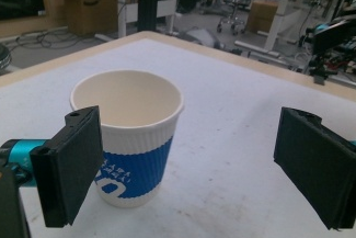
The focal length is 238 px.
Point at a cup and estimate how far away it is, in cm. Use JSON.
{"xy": [127, 136], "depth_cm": 13.7}
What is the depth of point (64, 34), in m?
2.37
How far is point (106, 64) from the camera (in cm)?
42.4
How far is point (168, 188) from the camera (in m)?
0.21
